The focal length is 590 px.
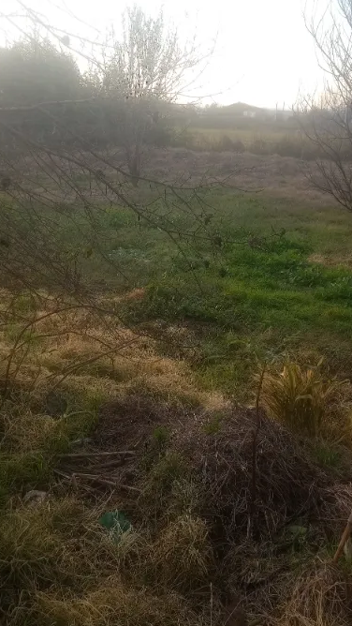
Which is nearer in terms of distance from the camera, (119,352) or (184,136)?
(119,352)

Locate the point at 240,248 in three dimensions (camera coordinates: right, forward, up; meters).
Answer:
(1.06, 9.85, 1.06)

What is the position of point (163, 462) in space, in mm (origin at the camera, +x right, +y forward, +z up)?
(-70, 3282, -829)

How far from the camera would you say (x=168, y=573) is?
8.80 feet

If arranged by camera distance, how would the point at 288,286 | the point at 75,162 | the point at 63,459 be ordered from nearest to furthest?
the point at 75,162
the point at 63,459
the point at 288,286

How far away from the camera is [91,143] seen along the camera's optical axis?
3.11 metres

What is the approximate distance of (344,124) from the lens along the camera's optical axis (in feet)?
36.2

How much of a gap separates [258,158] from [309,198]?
6664 millimetres

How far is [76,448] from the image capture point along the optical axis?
12.0 ft

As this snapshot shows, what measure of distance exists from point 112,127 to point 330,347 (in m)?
3.44

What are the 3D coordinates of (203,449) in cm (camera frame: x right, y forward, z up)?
(15, 332, -76)

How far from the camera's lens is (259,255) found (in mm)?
9551

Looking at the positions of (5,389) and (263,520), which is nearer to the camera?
(263,520)

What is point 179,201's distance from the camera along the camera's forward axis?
124 inches

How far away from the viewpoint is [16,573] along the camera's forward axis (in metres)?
2.57

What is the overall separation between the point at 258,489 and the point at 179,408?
1169mm

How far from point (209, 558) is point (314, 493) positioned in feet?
2.32

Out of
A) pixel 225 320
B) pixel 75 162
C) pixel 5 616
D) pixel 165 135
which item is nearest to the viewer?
pixel 5 616

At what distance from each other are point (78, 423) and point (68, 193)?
1453 millimetres

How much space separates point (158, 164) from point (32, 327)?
12.4m

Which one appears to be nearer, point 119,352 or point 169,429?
point 169,429

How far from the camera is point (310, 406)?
393 centimetres

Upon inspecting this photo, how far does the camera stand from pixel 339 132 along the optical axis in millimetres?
12092
